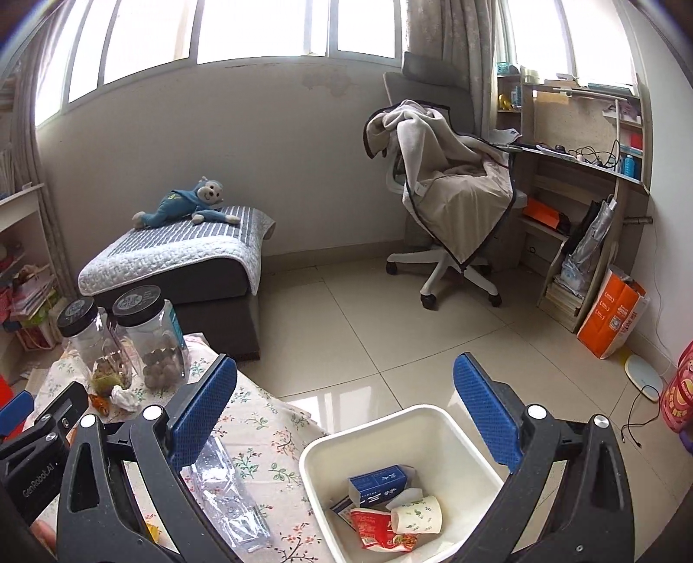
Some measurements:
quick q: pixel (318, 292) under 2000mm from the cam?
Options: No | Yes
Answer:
Yes
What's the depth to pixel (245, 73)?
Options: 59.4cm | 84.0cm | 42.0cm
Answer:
84.0cm
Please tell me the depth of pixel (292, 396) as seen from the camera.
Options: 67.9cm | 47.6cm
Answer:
67.9cm
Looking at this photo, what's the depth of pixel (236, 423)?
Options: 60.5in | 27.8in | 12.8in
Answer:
12.8in
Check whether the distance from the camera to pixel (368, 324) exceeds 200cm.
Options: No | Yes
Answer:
No
